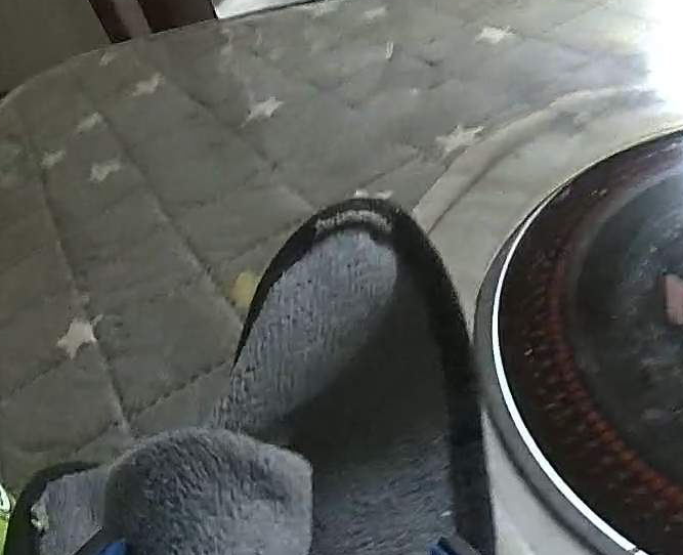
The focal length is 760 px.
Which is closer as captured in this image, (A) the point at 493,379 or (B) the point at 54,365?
(A) the point at 493,379

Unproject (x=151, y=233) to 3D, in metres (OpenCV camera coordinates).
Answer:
(-0.085, -0.020, 0.335)

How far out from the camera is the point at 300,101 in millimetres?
401

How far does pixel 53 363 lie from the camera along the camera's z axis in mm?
281

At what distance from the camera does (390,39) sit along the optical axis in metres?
0.434

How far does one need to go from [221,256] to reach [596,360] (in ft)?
0.510

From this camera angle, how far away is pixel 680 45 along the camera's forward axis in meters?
0.349

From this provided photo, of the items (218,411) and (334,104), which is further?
(334,104)

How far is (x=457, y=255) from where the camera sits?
0.265 meters

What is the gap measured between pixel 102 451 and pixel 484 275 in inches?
5.47

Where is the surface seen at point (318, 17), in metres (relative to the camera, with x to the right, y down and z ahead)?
(-0.013, -0.178, 0.502)

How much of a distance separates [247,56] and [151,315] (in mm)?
253

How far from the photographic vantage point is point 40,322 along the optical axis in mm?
308

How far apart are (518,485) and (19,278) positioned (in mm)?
259

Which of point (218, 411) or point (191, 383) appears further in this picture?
point (191, 383)

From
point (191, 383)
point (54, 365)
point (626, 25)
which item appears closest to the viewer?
point (191, 383)

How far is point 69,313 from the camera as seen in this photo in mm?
306

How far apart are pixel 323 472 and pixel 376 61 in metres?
0.282

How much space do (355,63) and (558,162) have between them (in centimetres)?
16.5

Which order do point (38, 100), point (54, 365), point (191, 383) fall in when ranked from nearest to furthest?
point (191, 383), point (54, 365), point (38, 100)

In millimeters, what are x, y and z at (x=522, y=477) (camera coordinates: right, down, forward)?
(48, 51, 189)

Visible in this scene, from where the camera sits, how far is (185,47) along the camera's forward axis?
0.541 m

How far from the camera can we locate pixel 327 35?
470 millimetres
